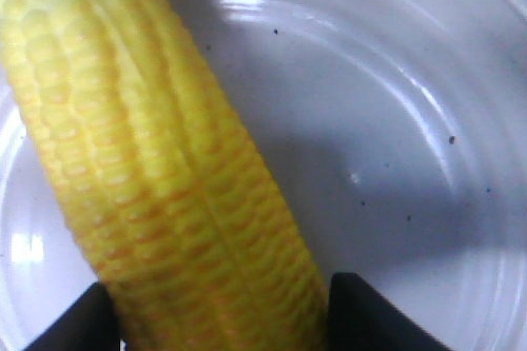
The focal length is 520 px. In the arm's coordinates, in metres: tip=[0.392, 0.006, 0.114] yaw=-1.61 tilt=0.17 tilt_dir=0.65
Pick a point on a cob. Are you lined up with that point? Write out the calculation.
Cob: pixel (179, 219)
Spot straight below the gripper: (226, 310)
Gap right in the image ≈ -0.009 m
Gap up in the image ≈ 0.027 m
Image right, in the arm's axes = (cos(yaw), sin(yaw)) = (cos(-1.61), sin(-1.61)) = (-0.039, -0.999)
Image up, in the arm's axes = (-sin(yaw), cos(yaw)) = (0.999, -0.039)
Move = gap right × image right + gap up × image up = -0.009 × (-0.039, -0.999) + 0.027 × (0.999, -0.039) = (0.027, 0.008) m
New position = tip + move = (0.392, 0.006) + (0.027, 0.008) = (0.419, 0.014) m
Distance to move = √(0.027² + 0.008²) = 0.028 m
Lined up (within 0.02 m)? 0.028 ≥ 0.02, so no
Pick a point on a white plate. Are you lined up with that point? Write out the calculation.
White plate: pixel (397, 81)
Spot straight below the gripper: (226, 310)
Gap right in the image ≈ 0.041 m
Gap up in the image ≈ 0.051 m
Image right, in the arm's axes = (cos(yaw), sin(yaw)) = (cos(-1.61), sin(-1.61)) = (-0.039, -0.999)
Image up, in the arm's axes = (-sin(yaw), cos(yaw)) = (0.999, -0.039)
Move = gap right × image right + gap up × image up = 0.041 × (-0.039, -0.999) + 0.051 × (0.999, -0.039) = (0.049, -0.043) m
New position = tip + move = (0.392, 0.006) + (0.049, -0.043) = (0.441, -0.037) m
Distance to move = √(0.049² + (-0.043)²) = 0.065 m
Lined up (within 0.02 m)? 0.065 ≥ 0.02, so no
